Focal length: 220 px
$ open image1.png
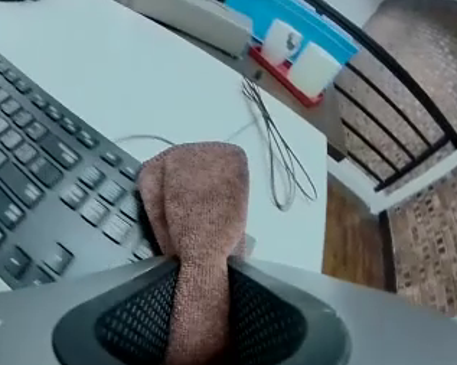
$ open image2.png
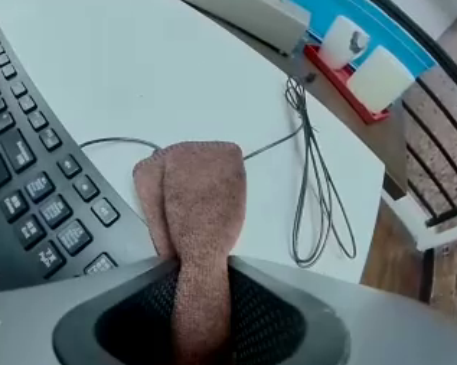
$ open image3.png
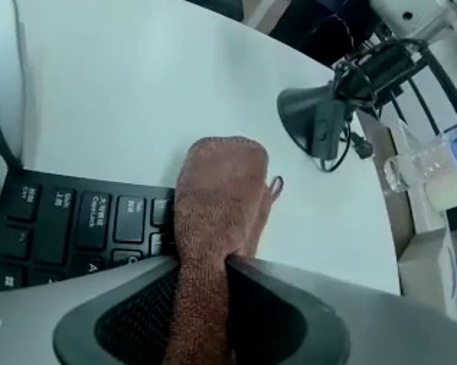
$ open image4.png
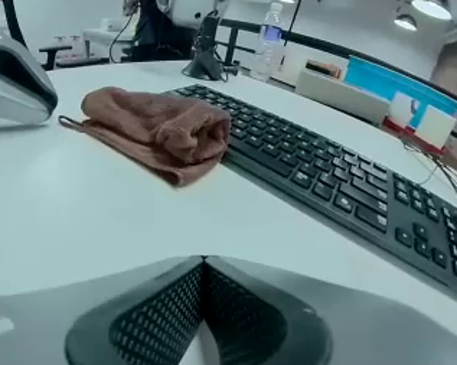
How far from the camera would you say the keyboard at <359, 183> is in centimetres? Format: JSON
{"result_cm": 19.1}
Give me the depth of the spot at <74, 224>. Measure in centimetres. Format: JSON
{"result_cm": 11.3}
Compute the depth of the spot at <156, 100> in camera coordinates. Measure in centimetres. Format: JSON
{"result_cm": 18.4}
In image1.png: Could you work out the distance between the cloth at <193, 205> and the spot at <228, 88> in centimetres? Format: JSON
{"result_cm": 25.8}
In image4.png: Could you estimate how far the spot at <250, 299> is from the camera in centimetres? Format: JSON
{"result_cm": 8.0}
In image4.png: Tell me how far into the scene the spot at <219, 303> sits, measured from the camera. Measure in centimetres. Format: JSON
{"result_cm": 9.7}
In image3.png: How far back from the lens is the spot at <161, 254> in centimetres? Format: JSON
{"result_cm": 11.3}
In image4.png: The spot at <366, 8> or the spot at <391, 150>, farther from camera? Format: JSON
{"result": "spot at <366, 8>"}
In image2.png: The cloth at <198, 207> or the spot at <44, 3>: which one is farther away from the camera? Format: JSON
{"result": "spot at <44, 3>"}
